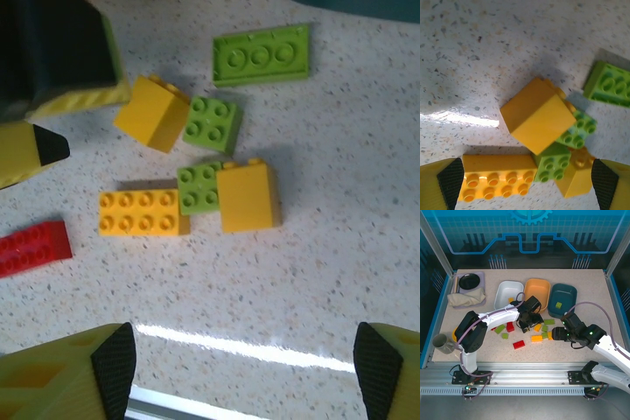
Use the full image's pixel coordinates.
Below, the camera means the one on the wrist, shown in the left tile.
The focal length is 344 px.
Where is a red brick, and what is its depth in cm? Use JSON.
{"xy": [28, 249], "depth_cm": 26.5}
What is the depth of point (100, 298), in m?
0.27
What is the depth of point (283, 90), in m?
0.23
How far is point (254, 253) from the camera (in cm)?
23.4
